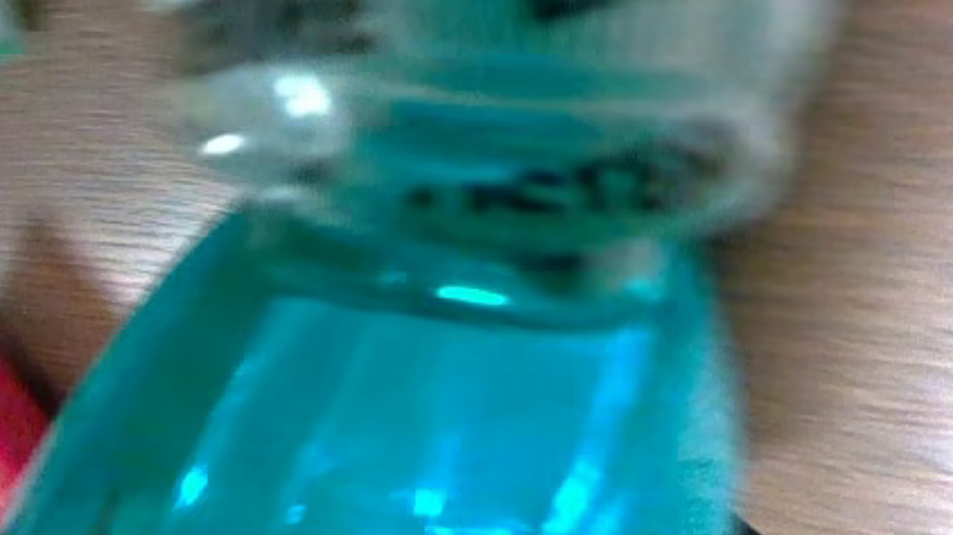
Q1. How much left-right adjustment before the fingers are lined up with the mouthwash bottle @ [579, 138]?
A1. 1.3 cm to the right

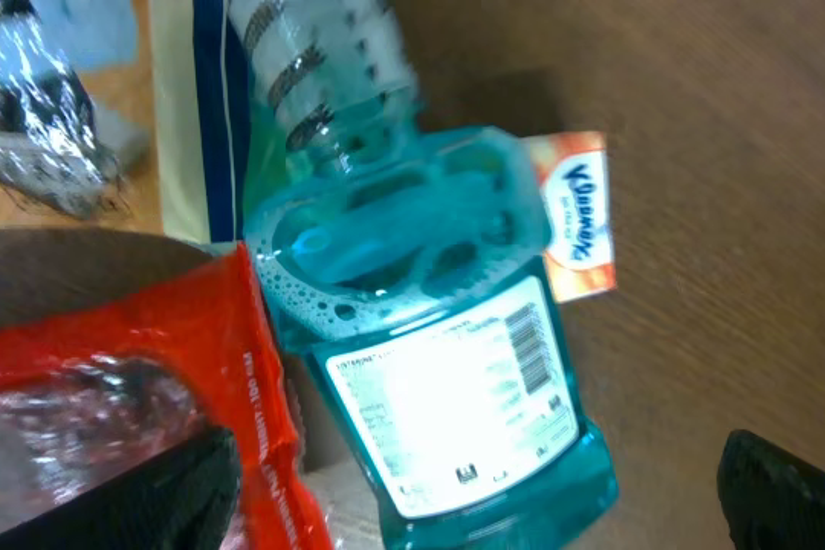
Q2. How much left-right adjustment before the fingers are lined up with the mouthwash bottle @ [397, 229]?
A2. 1.8 cm to the left

